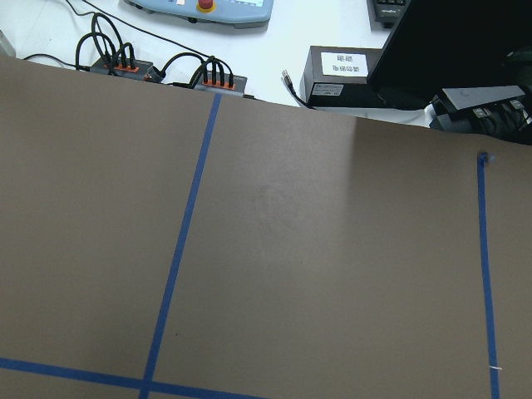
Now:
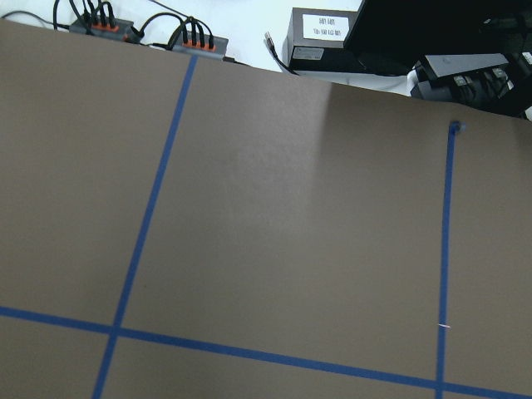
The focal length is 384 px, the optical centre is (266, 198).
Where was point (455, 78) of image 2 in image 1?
[474, 110]
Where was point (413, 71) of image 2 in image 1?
[430, 104]
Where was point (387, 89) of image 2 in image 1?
[408, 122]
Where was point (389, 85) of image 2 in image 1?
[408, 118]
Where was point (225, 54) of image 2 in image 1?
[244, 92]
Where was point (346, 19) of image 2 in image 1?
[363, 56]
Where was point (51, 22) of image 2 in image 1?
[71, 64]
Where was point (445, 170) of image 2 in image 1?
[479, 202]
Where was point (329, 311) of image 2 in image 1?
[372, 355]
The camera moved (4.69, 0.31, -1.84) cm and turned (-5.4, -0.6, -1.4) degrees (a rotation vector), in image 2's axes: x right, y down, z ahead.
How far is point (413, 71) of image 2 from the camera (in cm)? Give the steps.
Match in image 1: (430, 104)
Lens distortion: small
With the camera's turn undone = (430, 104) rotated by (5.4, 0.6, 1.4) degrees = (442, 68)
Shift in x = 442 − 413 = 29 px
Pixels from centre = 442 − 266 = 176 px
Depth = (focal length × move right − pixels from centre × move ahead) / shift = (384 × 4.69 − 176 × (-1.84)) / 29 = (1800.96 − (-323.84)) / 29 = 2124.8 / 29 = 73.3 cm
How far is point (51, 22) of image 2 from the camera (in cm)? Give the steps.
Match in image 1: (71, 64)
Lens distortion: small
With the camera's turn undone = (71, 64) rotated by (5.4, 0.6, 1.4) degrees = (72, 18)
Shift in x = 72 − 51 = 21 px
Pixels from centre = 72 − 266 = -194 px
Depth = (focal length × move right − pixels from centre × move ahead) / shift = (384 × 4.69 − (-194) × (-1.84)) / 21 = (1800.96 − 356.96) / 21 = 1444 / 21 = 68.8 cm
